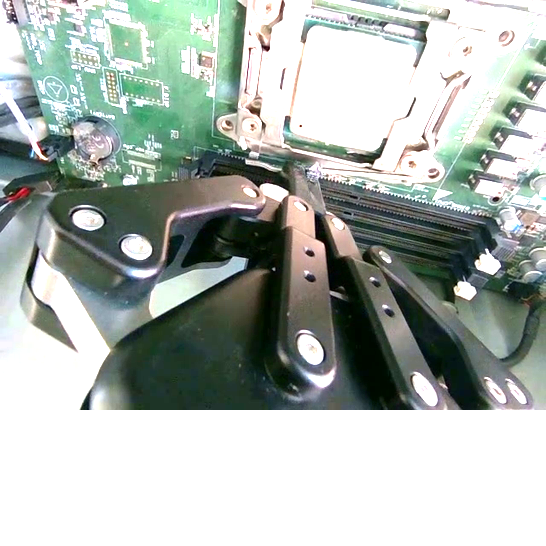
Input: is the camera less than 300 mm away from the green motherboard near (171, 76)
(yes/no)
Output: Yes
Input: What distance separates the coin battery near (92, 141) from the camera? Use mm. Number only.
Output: 166
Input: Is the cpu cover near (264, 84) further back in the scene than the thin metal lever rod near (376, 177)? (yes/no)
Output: No
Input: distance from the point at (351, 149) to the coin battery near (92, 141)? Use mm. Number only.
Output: 125
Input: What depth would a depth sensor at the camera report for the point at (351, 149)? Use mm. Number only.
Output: 145
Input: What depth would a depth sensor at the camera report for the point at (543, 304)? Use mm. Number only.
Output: 166
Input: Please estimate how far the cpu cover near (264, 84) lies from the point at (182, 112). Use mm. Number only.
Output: 44
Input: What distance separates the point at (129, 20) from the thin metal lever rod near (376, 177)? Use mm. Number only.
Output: 122
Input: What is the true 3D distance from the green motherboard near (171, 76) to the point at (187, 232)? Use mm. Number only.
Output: 83
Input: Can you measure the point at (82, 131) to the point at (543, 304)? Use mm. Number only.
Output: 242
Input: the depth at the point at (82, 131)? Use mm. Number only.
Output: 163
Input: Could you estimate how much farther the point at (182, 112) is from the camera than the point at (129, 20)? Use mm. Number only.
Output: 21
